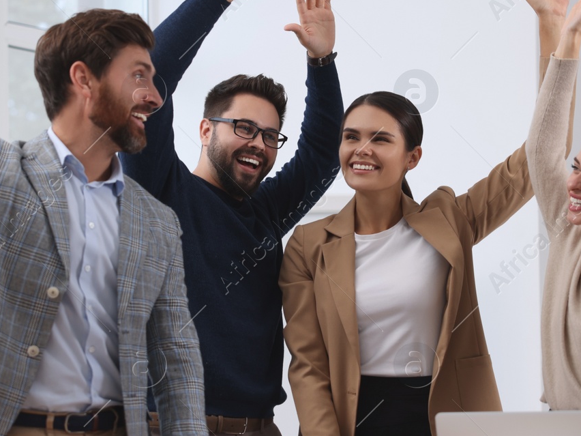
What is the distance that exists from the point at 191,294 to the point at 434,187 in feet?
5.45

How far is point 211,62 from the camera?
15.3ft

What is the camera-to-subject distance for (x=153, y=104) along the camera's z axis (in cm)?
204

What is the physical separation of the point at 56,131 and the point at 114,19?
247 millimetres

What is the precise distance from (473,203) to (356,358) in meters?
0.54

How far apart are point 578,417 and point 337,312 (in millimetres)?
870

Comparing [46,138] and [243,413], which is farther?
[243,413]

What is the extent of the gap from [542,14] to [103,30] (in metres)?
1.20

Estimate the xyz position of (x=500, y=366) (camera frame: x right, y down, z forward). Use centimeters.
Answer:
(71, 50, 361)

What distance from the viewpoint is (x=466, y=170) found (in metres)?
3.76

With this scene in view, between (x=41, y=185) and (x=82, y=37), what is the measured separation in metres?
0.33

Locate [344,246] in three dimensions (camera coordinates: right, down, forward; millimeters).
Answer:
(126, 68, 2511)

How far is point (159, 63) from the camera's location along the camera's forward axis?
2.48m

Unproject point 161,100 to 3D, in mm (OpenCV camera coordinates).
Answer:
(-254, -232, 2098)

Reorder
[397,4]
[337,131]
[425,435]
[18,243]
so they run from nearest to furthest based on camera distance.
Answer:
[18,243] → [425,435] → [337,131] → [397,4]

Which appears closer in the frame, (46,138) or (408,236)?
(46,138)

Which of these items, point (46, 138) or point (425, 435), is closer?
point (46, 138)

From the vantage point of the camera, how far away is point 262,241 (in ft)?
8.59

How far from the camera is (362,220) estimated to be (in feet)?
8.61

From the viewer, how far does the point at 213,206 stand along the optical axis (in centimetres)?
259

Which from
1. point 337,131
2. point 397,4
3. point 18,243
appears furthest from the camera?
point 397,4

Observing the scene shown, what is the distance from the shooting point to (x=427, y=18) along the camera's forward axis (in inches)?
153

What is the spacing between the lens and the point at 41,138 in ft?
6.37
